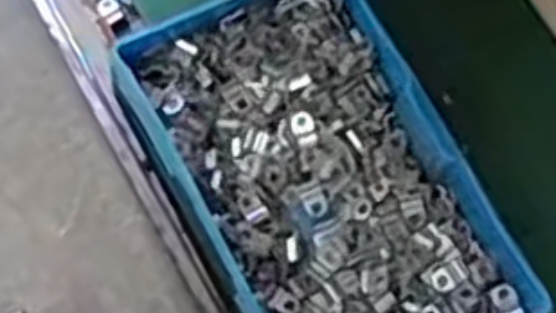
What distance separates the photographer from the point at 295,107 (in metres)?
0.319

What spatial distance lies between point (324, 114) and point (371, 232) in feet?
0.114

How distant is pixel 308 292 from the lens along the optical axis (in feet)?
1.008

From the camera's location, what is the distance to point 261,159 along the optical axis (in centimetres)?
31.7

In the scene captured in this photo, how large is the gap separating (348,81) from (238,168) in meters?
0.039

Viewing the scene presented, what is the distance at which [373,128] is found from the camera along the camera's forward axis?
0.319m

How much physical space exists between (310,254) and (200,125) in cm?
4.6

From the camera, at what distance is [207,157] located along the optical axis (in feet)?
1.033

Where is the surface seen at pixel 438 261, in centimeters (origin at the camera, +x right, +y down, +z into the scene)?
(4.3, 2.8, 31.2)

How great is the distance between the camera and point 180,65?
0.315m

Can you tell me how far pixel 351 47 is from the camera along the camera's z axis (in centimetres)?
32.1

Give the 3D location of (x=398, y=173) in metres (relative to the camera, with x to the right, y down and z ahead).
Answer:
(0.033, 0.005, 0.316)

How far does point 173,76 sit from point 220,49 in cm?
1.5

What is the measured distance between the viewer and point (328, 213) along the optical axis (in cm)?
31.5

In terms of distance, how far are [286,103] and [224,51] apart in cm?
2.3

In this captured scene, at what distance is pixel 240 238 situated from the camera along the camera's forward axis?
1.013 feet

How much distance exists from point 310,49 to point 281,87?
0.043 ft

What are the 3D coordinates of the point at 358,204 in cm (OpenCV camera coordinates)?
(2.2, 1.3, 31.5)
